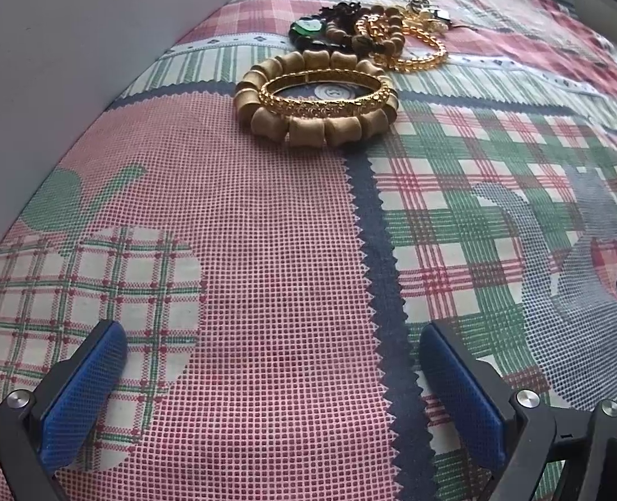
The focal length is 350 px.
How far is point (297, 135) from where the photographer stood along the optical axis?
0.155 meters

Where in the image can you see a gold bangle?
(329, 102)

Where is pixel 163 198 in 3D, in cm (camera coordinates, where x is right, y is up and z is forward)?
(-6.2, 2.2, 14.0)

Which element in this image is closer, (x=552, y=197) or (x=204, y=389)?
(x=204, y=389)

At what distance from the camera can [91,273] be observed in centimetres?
11.5

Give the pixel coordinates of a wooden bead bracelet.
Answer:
(309,131)

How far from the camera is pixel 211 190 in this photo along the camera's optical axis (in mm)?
144

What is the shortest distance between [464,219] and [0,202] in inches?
8.49

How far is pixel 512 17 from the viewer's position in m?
0.350

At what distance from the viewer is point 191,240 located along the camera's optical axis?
0.425 ft

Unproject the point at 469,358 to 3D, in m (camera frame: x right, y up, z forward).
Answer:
(0.047, -0.031, 0.089)

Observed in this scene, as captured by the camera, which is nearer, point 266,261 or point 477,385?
point 477,385

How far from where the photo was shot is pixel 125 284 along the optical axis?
0.381 feet

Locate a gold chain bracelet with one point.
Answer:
[421, 52]

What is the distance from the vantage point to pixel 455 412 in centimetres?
8.6

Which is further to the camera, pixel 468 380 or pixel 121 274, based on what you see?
pixel 121 274

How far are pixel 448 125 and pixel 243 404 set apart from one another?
0.178m

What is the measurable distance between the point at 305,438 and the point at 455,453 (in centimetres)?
4.9

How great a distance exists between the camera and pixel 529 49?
28.6cm

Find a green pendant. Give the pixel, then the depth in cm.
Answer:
[309, 27], 21.3 cm

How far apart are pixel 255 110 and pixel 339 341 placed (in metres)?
0.117
